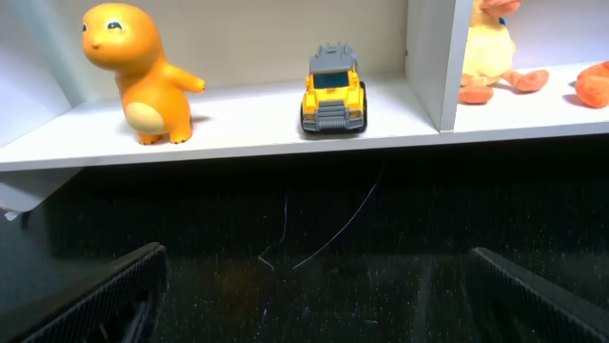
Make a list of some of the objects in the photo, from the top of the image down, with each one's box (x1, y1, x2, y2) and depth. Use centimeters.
1. yellow plush duck: [460, 0, 549, 104], 32.0 cm
2. orange dinosaur toy: [83, 3, 206, 145], 25.5 cm
3. yellow toy truck: [301, 43, 367, 133], 27.6 cm

